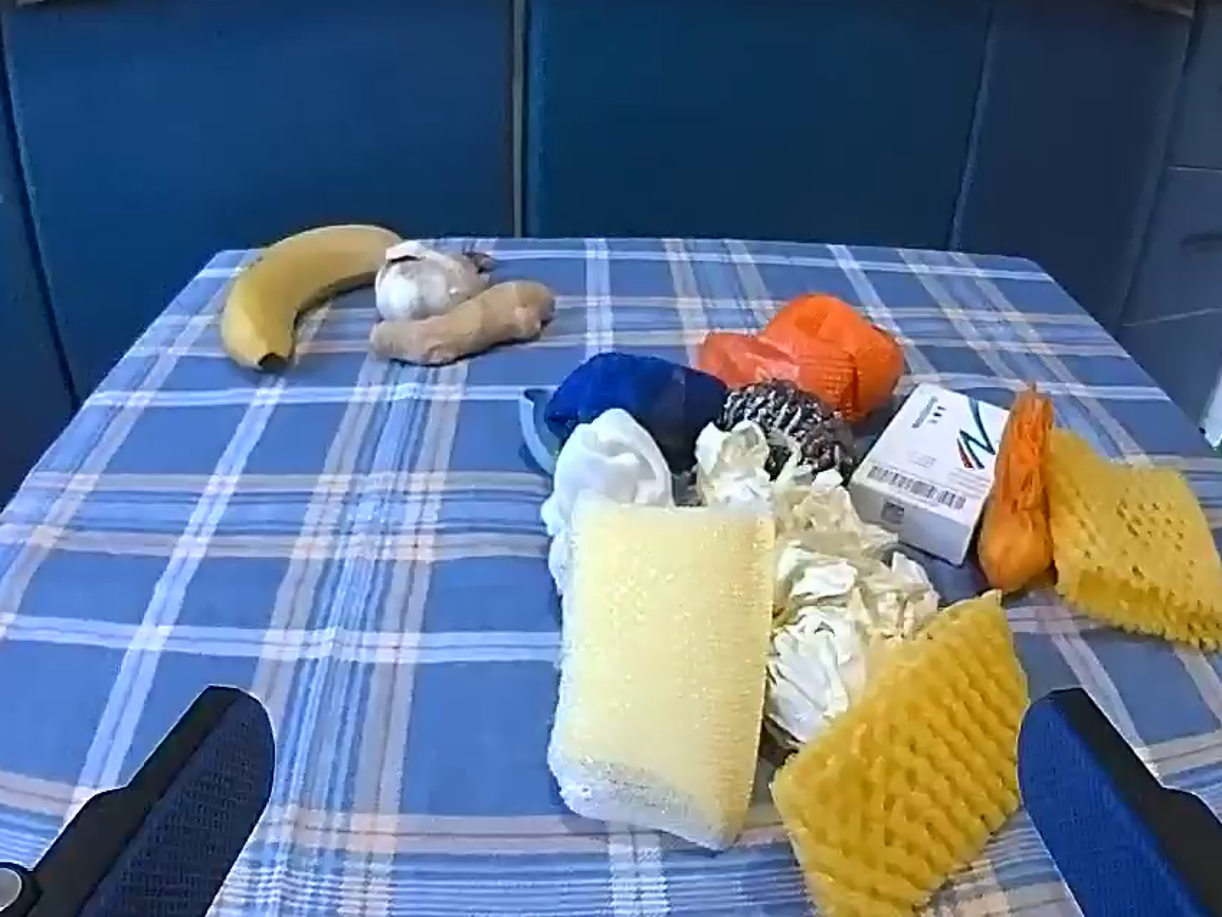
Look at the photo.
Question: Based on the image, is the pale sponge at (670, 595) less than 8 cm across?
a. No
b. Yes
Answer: b

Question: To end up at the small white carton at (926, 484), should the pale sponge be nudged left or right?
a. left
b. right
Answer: b

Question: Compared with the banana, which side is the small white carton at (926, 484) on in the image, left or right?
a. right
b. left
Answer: a

